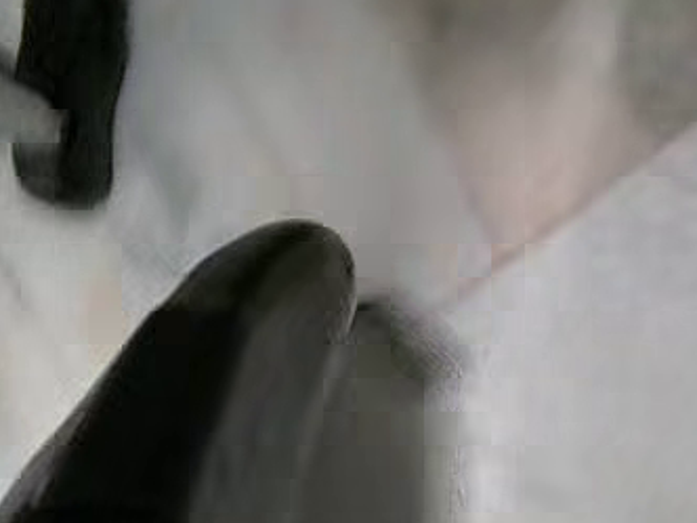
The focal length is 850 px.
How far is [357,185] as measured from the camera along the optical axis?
62.7 cm

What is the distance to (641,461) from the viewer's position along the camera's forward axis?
63.3 cm

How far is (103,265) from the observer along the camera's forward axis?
25.65 inches

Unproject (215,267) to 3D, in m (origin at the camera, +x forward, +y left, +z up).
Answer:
(0.088, 0.013, -0.001)

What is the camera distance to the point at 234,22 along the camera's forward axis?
623 mm

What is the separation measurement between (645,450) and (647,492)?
1.35 inches

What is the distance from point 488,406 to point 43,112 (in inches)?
14.68

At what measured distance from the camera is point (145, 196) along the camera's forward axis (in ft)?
2.108

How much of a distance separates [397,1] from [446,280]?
0.671ft

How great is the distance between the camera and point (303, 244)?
98 mm

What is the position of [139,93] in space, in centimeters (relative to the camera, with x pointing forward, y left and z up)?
(63.5, 14.9, 12.1)

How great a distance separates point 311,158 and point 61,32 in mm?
185

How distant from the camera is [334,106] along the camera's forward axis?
0.622 m

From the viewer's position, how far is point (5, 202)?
0.655m

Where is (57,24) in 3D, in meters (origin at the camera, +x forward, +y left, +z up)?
(0.602, 0.194, 0.160)

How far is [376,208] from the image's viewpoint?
62.7 cm

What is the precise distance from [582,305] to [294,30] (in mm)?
291

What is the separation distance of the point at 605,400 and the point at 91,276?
15.55 inches
